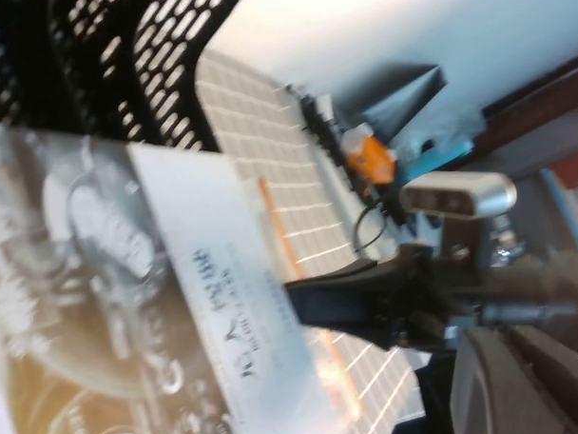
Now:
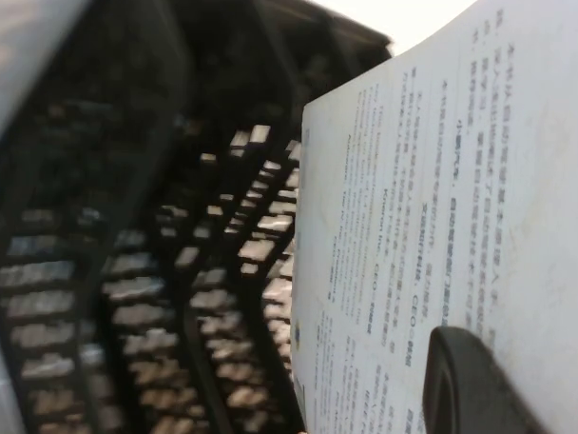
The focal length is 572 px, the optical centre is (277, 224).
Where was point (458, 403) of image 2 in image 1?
on the gripper
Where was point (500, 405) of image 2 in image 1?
on the gripper
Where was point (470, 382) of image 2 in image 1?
on the gripper
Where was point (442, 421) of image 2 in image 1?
on the gripper
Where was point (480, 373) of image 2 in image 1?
on the gripper
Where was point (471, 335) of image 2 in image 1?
on the gripper
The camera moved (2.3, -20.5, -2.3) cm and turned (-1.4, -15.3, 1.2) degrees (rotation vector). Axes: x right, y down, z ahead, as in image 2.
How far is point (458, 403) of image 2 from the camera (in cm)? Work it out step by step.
Same point in image 1: it moves with the camera, so can't triangulate
Depth ≈ 8.3 cm
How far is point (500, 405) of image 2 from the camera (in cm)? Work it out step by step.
Same point in image 1: it moves with the camera, so can't triangulate
Depth ≈ 8.1 cm
